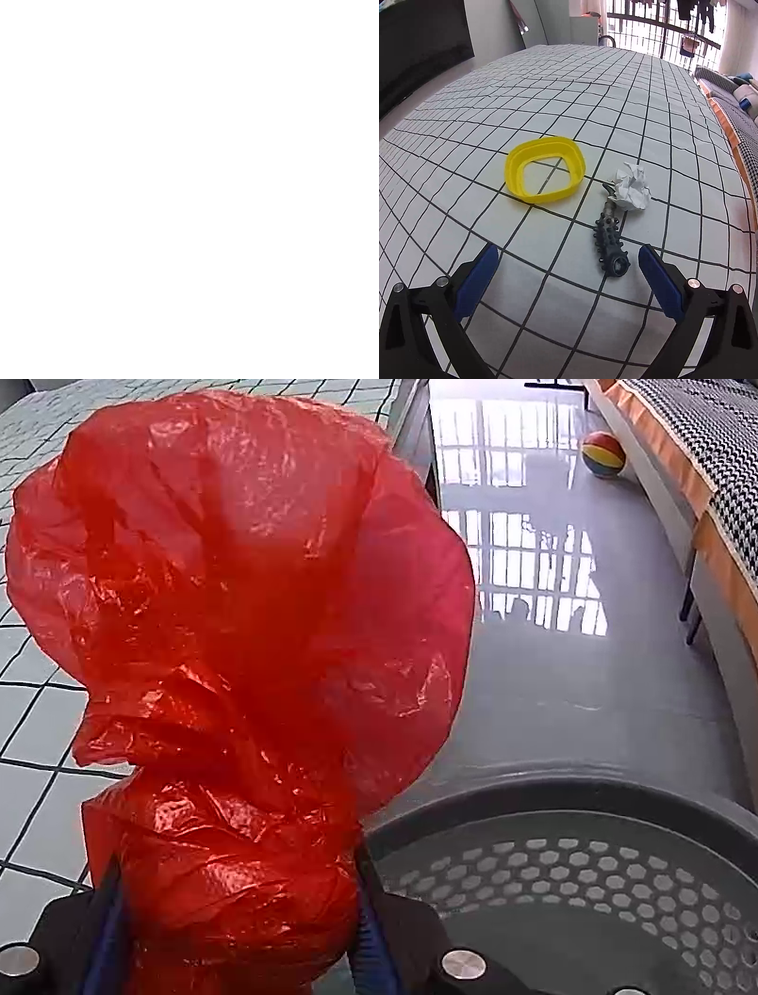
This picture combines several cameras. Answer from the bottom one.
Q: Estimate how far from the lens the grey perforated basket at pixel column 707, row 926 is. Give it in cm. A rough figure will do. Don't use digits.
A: Twenty-two centimetres
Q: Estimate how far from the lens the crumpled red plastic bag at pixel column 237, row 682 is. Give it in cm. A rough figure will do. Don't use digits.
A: Nine centimetres
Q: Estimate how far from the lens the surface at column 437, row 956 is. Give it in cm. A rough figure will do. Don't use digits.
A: Eight centimetres
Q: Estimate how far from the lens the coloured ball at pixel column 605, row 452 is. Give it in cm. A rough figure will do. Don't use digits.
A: One hundred eighty-seven centimetres
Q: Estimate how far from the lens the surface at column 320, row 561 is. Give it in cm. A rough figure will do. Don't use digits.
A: Ten centimetres
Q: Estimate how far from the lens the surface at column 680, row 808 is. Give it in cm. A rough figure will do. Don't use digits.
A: Twenty centimetres
